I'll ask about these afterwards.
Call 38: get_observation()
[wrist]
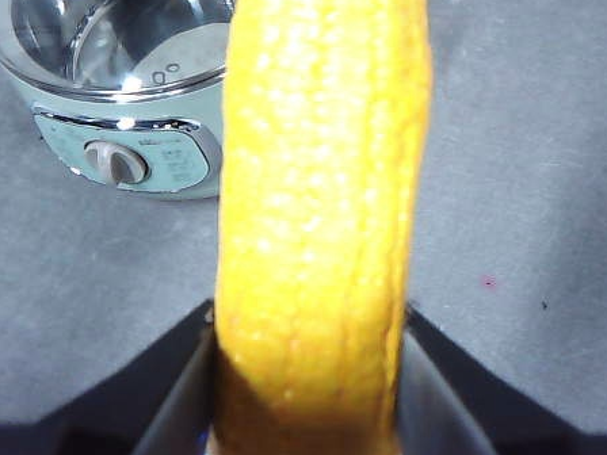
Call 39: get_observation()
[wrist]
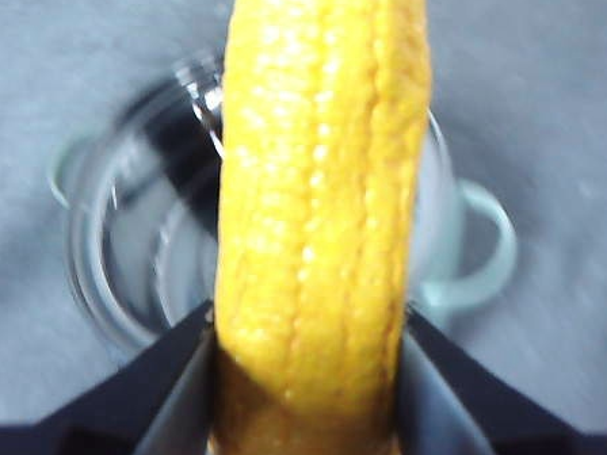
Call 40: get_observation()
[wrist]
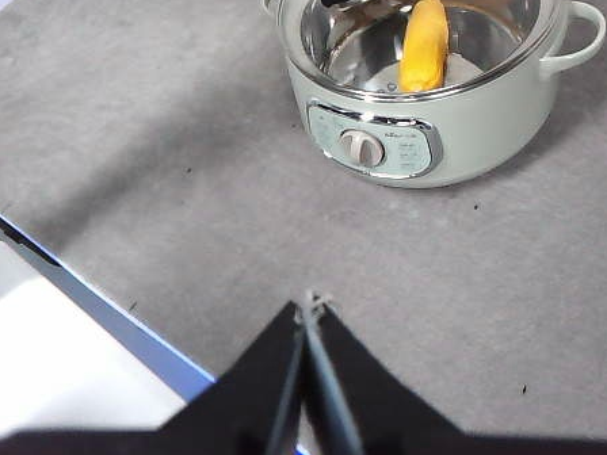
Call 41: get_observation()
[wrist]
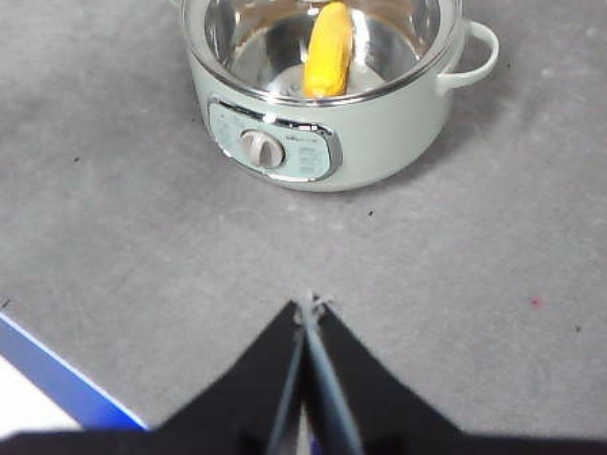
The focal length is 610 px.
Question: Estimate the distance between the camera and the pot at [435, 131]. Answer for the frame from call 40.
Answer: 19.0 inches

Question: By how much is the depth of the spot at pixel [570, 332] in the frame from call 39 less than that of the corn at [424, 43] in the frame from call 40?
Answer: 4.6 inches

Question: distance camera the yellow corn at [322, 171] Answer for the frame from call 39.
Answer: 3.8 inches

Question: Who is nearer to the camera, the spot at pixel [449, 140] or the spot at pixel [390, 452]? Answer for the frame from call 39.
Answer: the spot at pixel [390, 452]

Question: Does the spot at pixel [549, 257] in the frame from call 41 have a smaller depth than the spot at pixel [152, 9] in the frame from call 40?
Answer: yes

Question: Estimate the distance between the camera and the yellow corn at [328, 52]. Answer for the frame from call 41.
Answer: 21.2 inches

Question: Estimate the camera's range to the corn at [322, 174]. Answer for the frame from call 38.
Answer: 3.8 inches

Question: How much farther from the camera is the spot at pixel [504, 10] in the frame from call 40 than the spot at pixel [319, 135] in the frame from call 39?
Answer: 17.9 inches

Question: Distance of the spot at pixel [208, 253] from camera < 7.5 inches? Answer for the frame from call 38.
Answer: no

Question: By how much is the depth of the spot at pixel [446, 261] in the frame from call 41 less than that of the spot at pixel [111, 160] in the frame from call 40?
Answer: 6.1 inches

